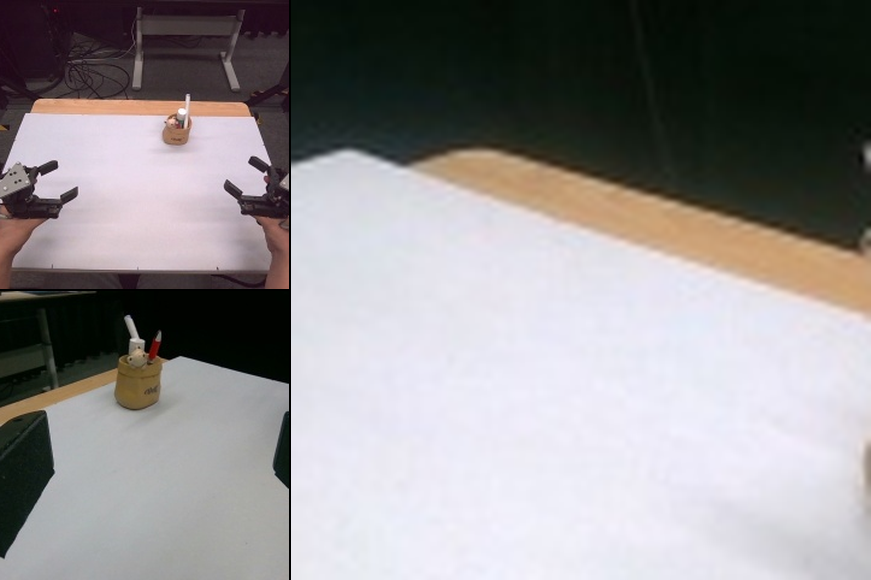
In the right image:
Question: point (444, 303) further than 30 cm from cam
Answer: yep

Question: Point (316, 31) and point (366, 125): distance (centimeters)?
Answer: about 13.6 cm

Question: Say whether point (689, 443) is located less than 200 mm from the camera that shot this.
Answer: nope

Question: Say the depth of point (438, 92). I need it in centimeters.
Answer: about 156.7 cm

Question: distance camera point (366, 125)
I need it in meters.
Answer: about 1.515 m

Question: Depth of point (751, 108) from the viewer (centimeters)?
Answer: about 158.0 cm

